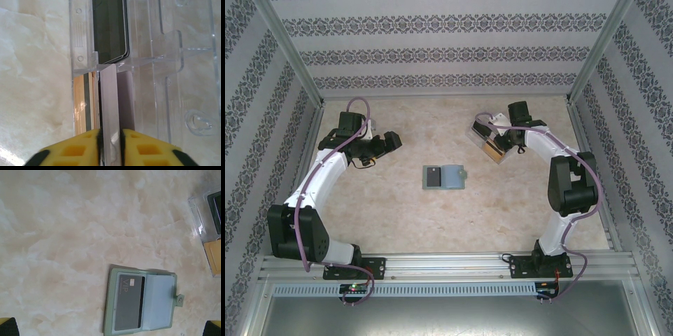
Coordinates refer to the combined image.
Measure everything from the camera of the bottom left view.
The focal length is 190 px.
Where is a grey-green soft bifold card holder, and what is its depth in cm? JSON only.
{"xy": [158, 302], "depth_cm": 33.3}
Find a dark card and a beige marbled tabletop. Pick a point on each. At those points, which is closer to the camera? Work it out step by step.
Dark card: pixel (130, 302), depth ~ 30.1 cm
Beige marbled tabletop: pixel (31, 214), depth ~ 22.6 cm
Compare the depths: 22.6 < 30.1
Closer: beige marbled tabletop
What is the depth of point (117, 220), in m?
0.294
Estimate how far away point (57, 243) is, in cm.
24.5
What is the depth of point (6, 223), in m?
0.212
